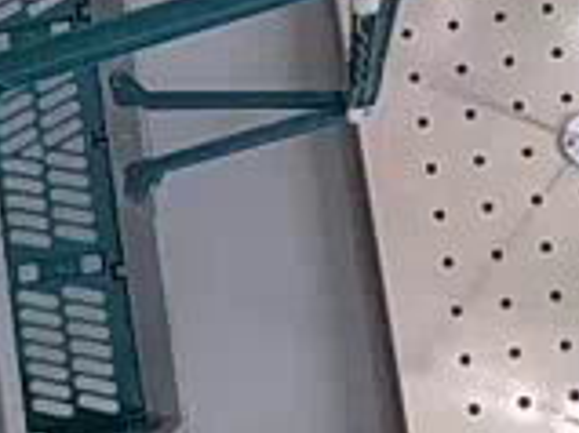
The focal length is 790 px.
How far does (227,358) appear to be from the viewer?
0.508 meters

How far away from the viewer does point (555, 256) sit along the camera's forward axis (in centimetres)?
47.3

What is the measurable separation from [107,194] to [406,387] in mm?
212

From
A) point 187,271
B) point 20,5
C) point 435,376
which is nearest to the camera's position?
point 20,5

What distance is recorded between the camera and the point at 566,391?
463 millimetres

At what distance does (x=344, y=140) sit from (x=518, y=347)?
16.8cm

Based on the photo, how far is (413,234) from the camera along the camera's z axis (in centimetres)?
48.0

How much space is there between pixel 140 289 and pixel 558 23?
30.3 centimetres

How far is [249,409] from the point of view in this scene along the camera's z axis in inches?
19.83

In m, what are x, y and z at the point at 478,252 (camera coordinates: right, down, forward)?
(0.112, 0.022, 0.476)

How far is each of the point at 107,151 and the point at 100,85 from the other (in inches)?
1.27

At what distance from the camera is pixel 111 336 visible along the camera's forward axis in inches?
15.11

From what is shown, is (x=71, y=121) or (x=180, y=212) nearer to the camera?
(x=71, y=121)

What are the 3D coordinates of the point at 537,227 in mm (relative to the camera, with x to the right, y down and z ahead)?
(146, 6, 475)

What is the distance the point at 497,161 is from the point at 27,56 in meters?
0.350

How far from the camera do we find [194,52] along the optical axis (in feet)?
1.737

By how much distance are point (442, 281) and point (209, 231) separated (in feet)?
0.501

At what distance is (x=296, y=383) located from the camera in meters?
0.503

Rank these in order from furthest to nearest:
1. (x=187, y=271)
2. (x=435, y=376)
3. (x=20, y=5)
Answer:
(x=187, y=271)
(x=435, y=376)
(x=20, y=5)

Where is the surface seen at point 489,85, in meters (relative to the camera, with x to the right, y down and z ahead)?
(0.121, -0.080, 0.488)

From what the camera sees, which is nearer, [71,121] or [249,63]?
[71,121]

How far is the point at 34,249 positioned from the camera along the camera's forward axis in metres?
0.384

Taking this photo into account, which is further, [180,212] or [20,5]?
[180,212]
